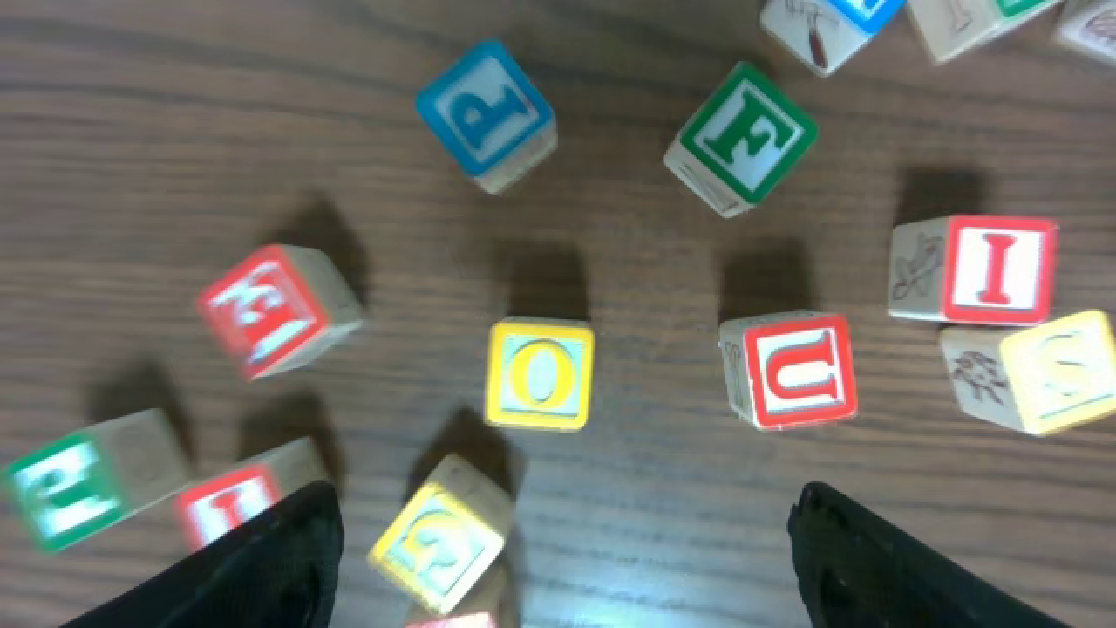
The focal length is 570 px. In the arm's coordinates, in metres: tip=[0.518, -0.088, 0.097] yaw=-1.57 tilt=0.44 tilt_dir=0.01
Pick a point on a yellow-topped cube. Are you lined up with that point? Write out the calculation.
Yellow-topped cube: at (541, 348)
Going straight down, the gripper lands at: (560, 428)
Error right in the image ~ -0.006 m
Error up in the image ~ 0.023 m
Image right, in the arm's axes = (cos(yaw), sin(yaw)) = (cos(-1.57), sin(-1.57)) = (0.001, -1.000)
Image up, in the arm's axes = (-sin(yaw), cos(yaw)) = (1.000, 0.001)
Move = error right * image right + error up * image up = -0.006 * (0.001, -1.000) + 0.023 * (1.000, 0.001) = (0.023, 0.006) m
Goal = tip + move = (0.518, -0.088) + (0.023, 0.006) = (0.541, -0.082) m
Length of the move = sqrt(0.023**2 + 0.006**2) = 0.024 m
Lined up (within 0.02 m)? 0.024 >= 0.02, so no
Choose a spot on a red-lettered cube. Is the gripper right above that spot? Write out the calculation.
Red-lettered cube: at (281, 307)
Going straight down, the gripper lands at: (560, 428)
Error right in the image ~ -0.082 m
Error up in the image ~ 0.034 m
Image right, in the arm's axes = (cos(yaw), sin(yaw)) = (cos(-1.57), sin(-1.57)) = (0.001, -1.000)
Image up, in the arm's axes = (-sin(yaw), cos(yaw)) = (1.000, 0.001)
Move = error right * image right + error up * image up = -0.082 * (0.001, -1.000) + 0.034 * (1.000, 0.001) = (0.034, 0.082) m
Goal = tip + move = (0.518, -0.088) + (0.034, 0.082) = (0.552, -0.006) m
Length of the move = sqrt(0.034**2 + 0.082**2) = 0.089 m
Lined up (within 0.02 m)? 0.089 >= 0.02, so no
